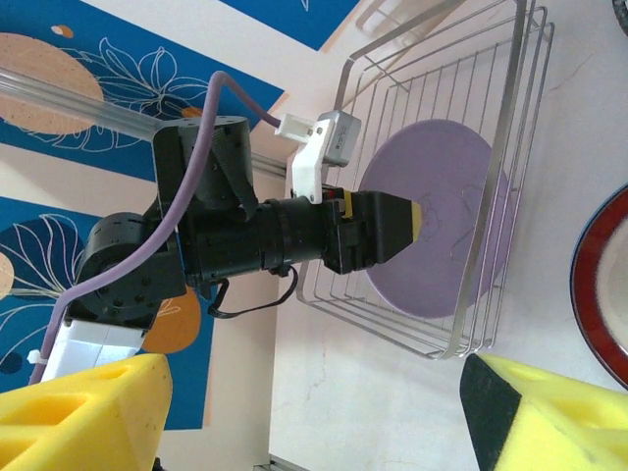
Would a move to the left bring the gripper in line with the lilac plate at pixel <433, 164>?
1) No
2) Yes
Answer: 1) No
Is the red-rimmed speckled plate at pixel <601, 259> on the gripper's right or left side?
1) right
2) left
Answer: 1) right
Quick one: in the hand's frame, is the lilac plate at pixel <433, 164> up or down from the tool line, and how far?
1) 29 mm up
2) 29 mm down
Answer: 2) 29 mm down
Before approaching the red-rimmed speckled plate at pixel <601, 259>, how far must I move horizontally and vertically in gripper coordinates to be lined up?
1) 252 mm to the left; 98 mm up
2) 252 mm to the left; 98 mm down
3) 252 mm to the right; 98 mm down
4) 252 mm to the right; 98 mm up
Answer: 3) 252 mm to the right; 98 mm down
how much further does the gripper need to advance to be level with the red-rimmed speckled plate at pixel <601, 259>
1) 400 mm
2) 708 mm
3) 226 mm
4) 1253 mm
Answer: 3) 226 mm
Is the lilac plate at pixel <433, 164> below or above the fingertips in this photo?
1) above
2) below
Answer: 1) above
